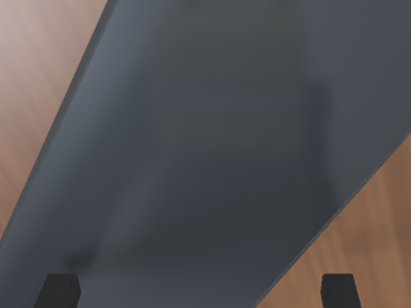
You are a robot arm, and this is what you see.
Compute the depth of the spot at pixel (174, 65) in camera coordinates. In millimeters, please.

99mm

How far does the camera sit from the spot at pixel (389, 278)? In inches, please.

5in

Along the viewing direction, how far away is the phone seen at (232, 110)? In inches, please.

4in

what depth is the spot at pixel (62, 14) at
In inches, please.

4in

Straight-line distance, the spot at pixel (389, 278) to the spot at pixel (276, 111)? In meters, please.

0.07m

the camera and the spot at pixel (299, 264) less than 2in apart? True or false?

False

